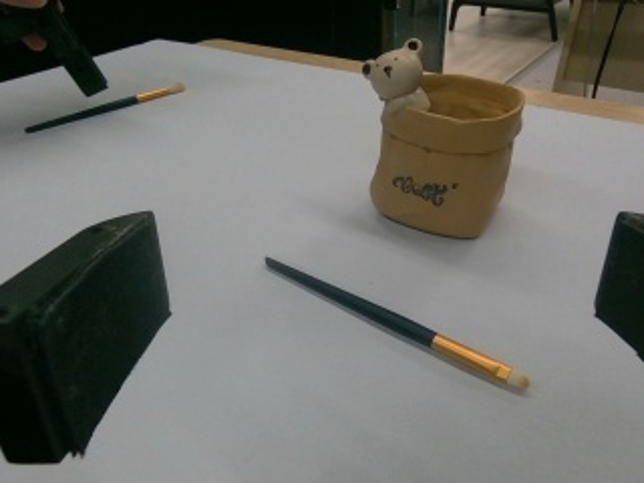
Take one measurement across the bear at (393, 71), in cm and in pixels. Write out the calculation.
Physical span ≈ 2.9 cm
Opposite edges: (391, 51), (399, 109)
Span in pixels = √((399 - 391)² + (109 - 51)²) = 59 px
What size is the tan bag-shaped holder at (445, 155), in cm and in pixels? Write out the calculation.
Physical span ≈ 9.9 cm
Opposite edges: (424, 230), (463, 76)
Span in pixels = √((463 - 424)² + (230 - 76)²) = 159 px
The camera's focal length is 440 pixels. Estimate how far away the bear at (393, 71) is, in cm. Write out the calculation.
Distance from the camera = focal length · physical span / span in pixels = 440 · 2.9 / 59 = 21.6 cm
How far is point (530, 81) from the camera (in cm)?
236.2
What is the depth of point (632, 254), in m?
0.083
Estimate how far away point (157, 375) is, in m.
0.199
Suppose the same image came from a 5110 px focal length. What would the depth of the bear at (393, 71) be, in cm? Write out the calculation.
Distance from the camera = focal length · physical span / span in pixels = 5110 · 2.9 / 59 = 251.2 cm
